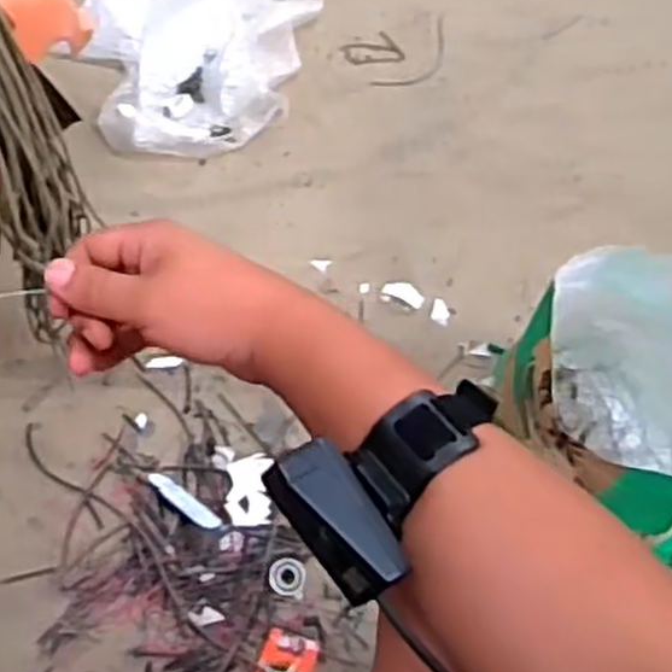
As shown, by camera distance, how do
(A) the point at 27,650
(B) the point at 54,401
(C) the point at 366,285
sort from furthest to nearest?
(C) the point at 366,285, (B) the point at 54,401, (A) the point at 27,650

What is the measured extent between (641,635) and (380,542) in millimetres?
104

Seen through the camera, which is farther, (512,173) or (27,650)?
(512,173)

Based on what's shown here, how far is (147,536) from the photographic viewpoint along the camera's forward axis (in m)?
0.963

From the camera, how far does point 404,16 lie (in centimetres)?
139.4

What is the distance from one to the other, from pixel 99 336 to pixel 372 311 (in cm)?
68.0

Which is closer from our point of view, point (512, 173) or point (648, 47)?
point (512, 173)

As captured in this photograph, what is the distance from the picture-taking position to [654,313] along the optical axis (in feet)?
3.121

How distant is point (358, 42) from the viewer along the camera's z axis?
1.369 meters

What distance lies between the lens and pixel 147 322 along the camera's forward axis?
0.455 m

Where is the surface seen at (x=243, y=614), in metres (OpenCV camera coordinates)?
(-0.092, 0.270, 0.937)

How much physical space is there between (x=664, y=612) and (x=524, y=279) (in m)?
0.806

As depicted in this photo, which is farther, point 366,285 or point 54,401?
point 366,285

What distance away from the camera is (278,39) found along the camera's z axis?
4.377ft

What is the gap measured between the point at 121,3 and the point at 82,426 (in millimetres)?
655

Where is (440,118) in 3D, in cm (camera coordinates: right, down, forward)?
(13.9, -29.1, 127.4)

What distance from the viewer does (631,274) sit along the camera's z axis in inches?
36.28

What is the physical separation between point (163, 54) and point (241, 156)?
187mm

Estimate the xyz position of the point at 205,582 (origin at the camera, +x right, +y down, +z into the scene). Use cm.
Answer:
(-13.0, 24.3, 94.8)

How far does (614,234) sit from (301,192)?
1.296 feet

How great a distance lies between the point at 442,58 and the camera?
53.87 inches

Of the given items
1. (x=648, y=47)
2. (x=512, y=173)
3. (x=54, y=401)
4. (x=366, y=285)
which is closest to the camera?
(x=54, y=401)

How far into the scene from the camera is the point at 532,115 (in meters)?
1.348
